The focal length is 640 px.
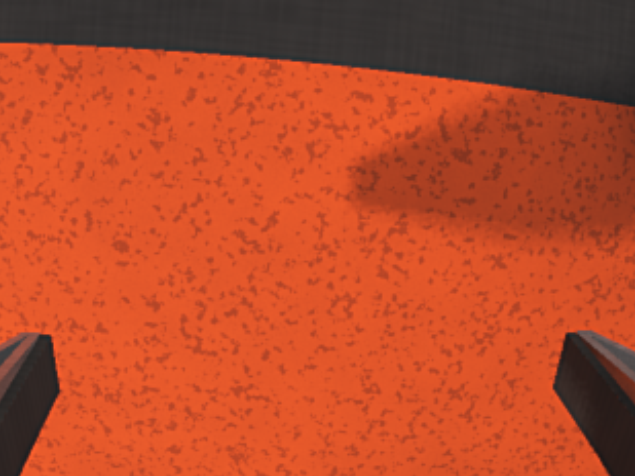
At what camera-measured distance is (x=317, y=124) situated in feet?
0.621

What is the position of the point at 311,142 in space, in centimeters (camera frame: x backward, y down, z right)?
(-19.1, -2.9, -0.2)

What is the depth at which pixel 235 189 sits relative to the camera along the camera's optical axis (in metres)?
0.193

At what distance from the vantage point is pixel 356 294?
0.206 metres

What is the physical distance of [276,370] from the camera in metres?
0.212

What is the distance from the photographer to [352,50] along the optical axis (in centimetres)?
18.3

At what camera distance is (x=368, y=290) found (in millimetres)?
206

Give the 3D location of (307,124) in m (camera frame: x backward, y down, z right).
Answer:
(-0.189, -0.034, -0.003)

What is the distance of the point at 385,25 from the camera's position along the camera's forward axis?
0.182m

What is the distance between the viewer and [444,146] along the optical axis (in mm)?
194

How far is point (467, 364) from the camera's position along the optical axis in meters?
0.217
